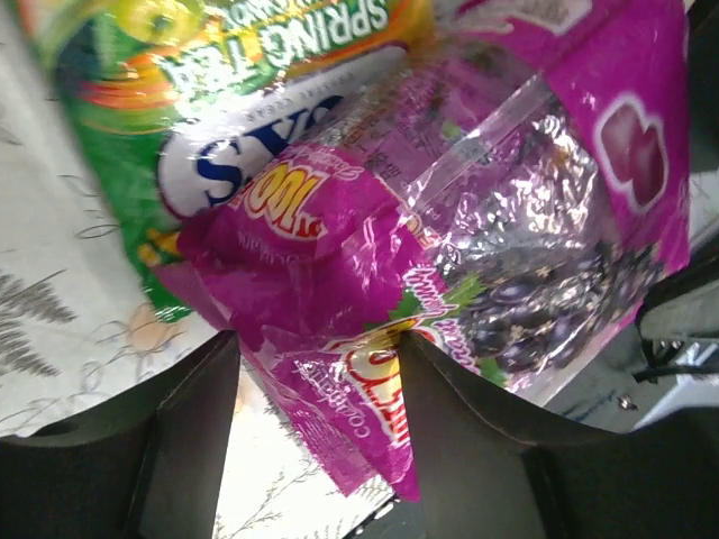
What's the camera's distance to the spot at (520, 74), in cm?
Approx. 11.9 cm.
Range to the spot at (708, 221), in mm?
Approx. 355 mm.
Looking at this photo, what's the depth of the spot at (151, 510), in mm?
Approx. 70 mm.
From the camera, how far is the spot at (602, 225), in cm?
Approx. 13.5 cm.
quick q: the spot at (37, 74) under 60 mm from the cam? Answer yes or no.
No.
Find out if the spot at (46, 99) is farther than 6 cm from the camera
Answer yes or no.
Yes.
